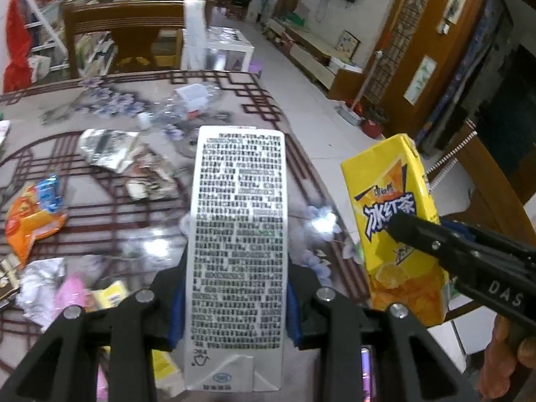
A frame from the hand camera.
Tell me if the white printed label at (x=237, y=260) would slide into a 90 millimetres opening without touching the sides. Answer yes or no.
Answer: Yes.
Estimate how far from the lens the white printed label at (x=237, y=260) is. [millimeters] Answer in a sentence.
Answer: It's roughly 87 millimetres from the lens.
